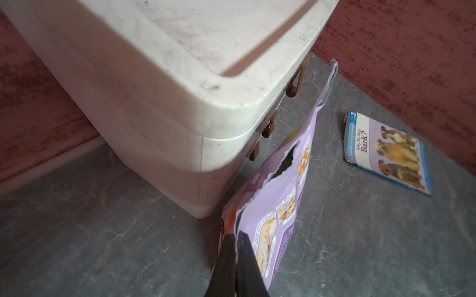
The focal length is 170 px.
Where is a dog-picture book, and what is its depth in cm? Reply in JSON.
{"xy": [382, 150], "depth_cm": 43.1}
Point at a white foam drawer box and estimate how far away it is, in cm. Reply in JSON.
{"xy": [176, 73], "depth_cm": 6.2}
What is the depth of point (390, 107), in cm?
58.6
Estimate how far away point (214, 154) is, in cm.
9.3
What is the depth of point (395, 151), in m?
0.44
